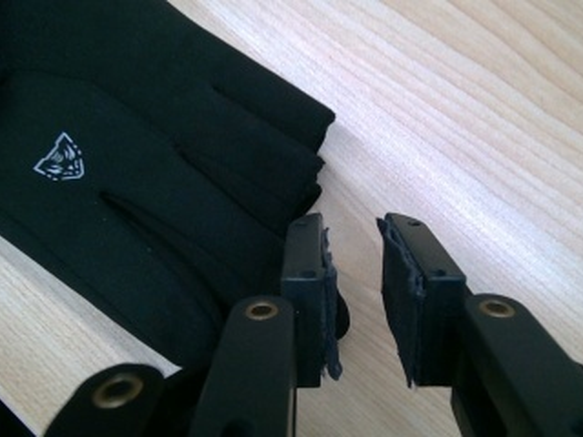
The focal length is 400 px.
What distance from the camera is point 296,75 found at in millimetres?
165

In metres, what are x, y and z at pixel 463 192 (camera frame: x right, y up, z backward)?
(0.069, 0.011, -0.153)

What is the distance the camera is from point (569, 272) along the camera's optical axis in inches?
5.69

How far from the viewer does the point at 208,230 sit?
13.0cm

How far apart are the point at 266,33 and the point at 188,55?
0.04m

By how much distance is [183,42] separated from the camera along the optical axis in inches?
5.73

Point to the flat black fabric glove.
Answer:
(117, 172)

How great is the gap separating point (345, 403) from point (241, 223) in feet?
0.24

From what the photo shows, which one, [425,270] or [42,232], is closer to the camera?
[425,270]

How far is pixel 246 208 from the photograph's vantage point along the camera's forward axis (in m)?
0.13

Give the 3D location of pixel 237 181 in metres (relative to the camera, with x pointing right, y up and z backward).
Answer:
(-0.018, 0.013, -0.136)

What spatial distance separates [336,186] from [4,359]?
5.19 inches

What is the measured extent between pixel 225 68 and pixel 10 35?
74 millimetres

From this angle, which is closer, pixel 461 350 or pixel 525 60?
pixel 461 350

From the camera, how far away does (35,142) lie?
0.13 m

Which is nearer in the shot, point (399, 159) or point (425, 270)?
point (425, 270)

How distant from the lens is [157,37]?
0.15 metres

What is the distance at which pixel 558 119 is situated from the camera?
0.16m
